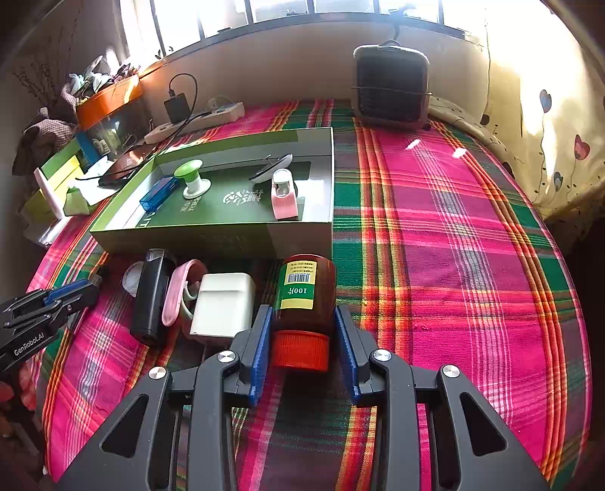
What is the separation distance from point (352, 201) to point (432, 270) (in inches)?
3.51

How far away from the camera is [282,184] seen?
7.13 inches

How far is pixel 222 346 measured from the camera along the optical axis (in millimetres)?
122

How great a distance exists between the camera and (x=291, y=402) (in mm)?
101

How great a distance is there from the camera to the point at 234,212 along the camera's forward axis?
20.0 cm

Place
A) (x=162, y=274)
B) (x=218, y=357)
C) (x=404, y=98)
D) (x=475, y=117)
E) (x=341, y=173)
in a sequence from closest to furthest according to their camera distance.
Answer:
(x=218, y=357) < (x=162, y=274) < (x=341, y=173) < (x=404, y=98) < (x=475, y=117)

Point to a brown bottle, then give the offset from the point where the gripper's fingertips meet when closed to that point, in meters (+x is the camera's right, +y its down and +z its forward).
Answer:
[306,286], offset (0.002, -0.021, -0.020)

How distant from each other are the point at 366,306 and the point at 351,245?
48mm

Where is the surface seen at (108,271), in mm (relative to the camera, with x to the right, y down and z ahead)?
(-197, 18, 178)

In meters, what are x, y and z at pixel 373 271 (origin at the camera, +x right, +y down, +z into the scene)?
(0.047, 0.012, 0.146)

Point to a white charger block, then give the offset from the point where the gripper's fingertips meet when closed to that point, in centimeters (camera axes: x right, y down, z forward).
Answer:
(223, 302), offset (-4.4, -0.9, -0.7)

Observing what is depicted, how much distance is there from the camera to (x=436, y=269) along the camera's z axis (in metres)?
0.139

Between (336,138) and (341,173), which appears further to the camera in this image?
(336,138)

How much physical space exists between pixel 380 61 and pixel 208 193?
0.288m

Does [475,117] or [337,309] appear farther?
[475,117]

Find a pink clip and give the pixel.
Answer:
(175,291)

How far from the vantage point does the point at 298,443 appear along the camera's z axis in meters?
0.086

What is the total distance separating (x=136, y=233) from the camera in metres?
0.156

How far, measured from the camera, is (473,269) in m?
0.133

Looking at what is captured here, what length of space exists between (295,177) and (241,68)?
0.432 m
